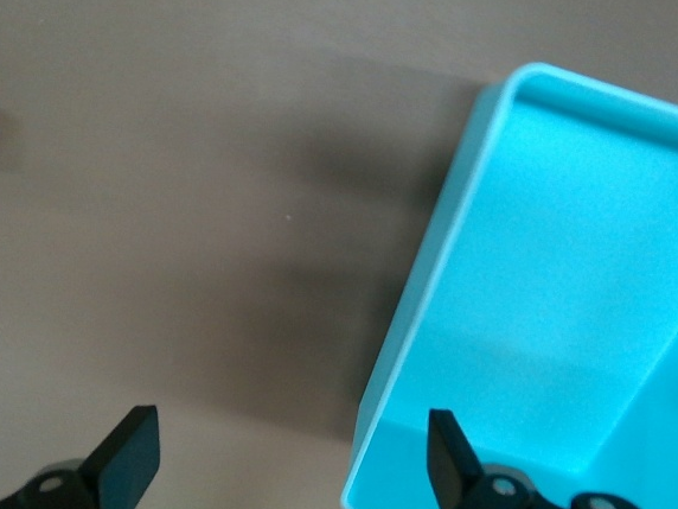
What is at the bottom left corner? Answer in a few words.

A black gripper finger

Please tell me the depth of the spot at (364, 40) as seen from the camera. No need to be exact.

~315 mm

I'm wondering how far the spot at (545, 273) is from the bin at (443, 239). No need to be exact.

~142 mm

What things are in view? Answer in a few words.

Blue bin, two black gripper fingers, plain surface

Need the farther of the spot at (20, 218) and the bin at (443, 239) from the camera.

The spot at (20, 218)

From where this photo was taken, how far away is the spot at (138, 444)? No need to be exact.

~133 mm

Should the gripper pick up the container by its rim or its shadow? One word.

Rim

